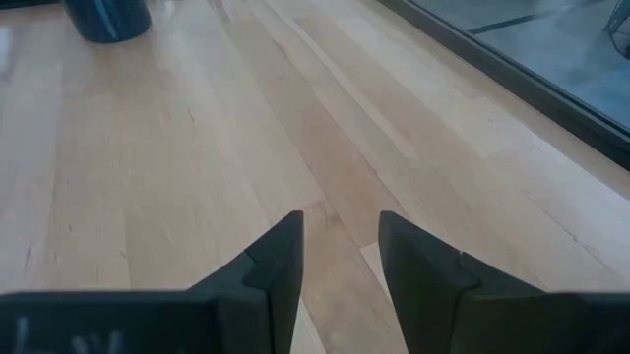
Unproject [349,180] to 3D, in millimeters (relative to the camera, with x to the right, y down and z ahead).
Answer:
(26, 2, 258)

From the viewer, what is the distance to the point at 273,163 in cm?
26.8

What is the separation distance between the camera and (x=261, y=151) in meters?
0.276

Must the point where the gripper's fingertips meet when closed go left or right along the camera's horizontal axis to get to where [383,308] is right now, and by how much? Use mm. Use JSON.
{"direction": "right", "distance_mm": 30}

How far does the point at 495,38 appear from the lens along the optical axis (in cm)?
243.8

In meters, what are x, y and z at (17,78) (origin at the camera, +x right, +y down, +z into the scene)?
(-0.319, -0.106, 0.339)

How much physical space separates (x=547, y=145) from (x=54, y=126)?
452 millimetres

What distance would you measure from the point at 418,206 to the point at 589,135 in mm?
190

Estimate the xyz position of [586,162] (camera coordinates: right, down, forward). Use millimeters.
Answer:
(236, -13, 278)

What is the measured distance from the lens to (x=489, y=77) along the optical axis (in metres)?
0.363

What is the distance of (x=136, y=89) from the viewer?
0.331 m

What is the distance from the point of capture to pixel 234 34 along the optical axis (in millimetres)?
414

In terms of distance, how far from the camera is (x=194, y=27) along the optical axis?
0.426 m

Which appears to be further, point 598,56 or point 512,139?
point 598,56

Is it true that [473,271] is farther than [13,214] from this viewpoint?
No

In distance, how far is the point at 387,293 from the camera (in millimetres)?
199

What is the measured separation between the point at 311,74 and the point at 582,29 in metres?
3.263

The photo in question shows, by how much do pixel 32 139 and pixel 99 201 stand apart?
0.110m

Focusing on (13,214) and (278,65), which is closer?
(13,214)

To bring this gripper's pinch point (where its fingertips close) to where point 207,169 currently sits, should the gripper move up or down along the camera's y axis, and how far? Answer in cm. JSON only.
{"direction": "up", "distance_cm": 2.5}

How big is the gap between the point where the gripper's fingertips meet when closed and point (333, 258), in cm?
11.0

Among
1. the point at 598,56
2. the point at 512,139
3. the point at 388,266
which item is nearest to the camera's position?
the point at 388,266

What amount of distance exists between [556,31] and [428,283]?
3.336 meters

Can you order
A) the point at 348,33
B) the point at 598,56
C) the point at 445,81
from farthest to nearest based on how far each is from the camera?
the point at 598,56
the point at 348,33
the point at 445,81

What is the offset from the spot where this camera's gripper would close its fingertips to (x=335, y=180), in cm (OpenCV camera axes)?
(0.4, -1.6, 14.8)

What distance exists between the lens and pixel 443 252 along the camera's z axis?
75 mm

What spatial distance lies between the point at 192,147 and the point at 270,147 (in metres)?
0.067
